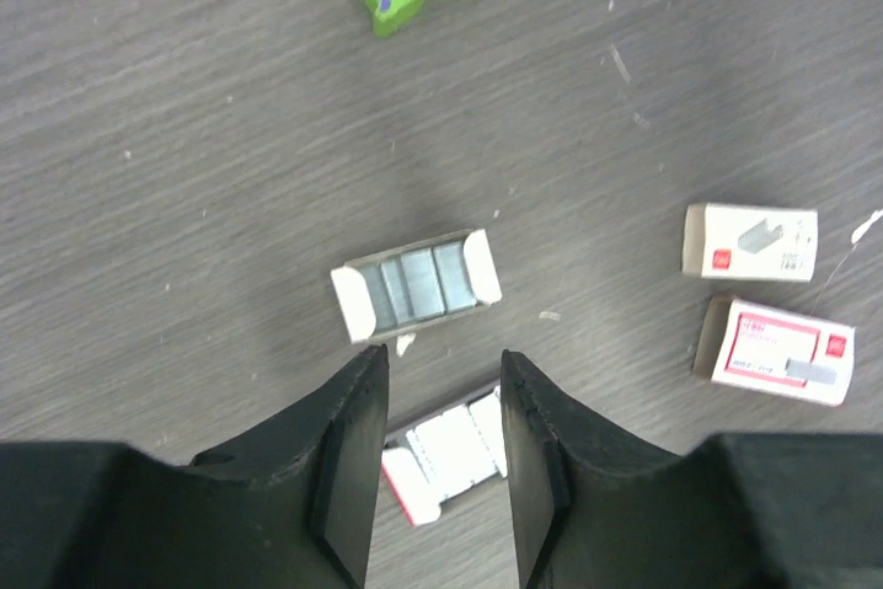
approx. length of the pale box at (775,352) ... 7 centimeters
the pale box at (775,352) width estimate ... 4 centimeters
